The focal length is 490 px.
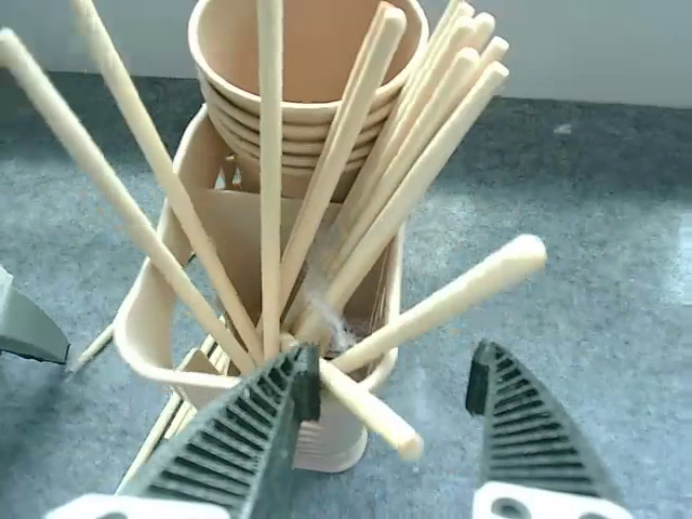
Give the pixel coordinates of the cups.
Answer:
(297, 60)

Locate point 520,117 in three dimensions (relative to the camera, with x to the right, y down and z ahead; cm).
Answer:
(13.7, -12.0, 41.0)

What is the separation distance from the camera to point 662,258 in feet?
1.08

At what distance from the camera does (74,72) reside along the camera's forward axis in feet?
1.43

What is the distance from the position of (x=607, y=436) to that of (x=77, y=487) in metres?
0.29

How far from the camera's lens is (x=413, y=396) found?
0.28 meters

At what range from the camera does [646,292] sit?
0.32m

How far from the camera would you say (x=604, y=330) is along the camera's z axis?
30.3 centimetres

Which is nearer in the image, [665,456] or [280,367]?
[280,367]

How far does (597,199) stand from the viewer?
36.0cm

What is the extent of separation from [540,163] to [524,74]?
71 millimetres

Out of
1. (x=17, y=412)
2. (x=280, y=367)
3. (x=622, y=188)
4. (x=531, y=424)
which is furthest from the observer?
(x=622, y=188)

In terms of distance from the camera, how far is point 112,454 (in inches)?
10.74

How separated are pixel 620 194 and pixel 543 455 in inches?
13.01

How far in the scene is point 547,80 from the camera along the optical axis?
1.260ft

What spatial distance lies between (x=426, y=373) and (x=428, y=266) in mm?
77

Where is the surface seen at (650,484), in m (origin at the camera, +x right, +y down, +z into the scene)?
(0.152, 0.117, 0.253)

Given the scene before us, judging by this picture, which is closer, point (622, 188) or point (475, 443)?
point (475, 443)

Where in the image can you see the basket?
(146, 330)
